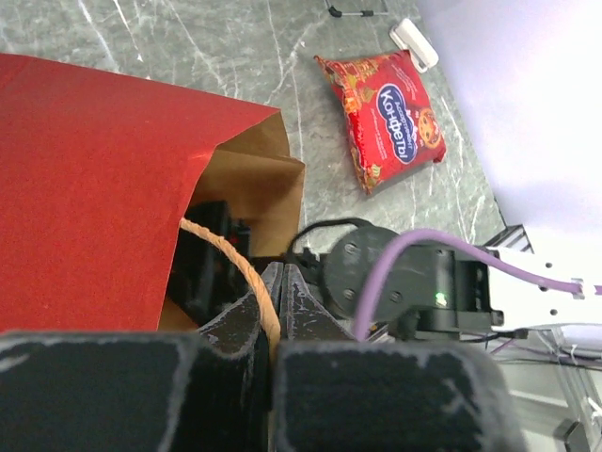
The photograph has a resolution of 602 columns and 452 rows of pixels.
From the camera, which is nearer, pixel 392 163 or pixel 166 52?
pixel 166 52

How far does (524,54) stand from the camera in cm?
68.9

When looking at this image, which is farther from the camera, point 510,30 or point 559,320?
point 510,30

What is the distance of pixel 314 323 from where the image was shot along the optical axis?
0.285 feet

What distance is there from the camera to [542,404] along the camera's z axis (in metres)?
0.881

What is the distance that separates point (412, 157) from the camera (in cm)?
58.9

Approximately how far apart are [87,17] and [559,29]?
29.10 inches

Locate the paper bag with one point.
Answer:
[94,188]

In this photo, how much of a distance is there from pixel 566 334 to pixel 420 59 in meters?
0.681

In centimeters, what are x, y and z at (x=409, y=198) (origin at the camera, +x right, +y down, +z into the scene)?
(19.3, -5.3, 64.9)

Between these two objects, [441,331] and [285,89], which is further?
[285,89]

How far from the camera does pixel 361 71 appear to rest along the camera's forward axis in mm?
538

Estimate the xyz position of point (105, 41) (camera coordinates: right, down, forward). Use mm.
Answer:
(-232, -223, 434)

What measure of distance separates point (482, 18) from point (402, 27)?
0.603 feet

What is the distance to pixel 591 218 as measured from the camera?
0.704 metres

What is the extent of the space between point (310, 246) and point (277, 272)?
0.396 metres

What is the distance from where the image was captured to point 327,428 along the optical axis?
0.095 ft

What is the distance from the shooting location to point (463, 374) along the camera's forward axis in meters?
0.032
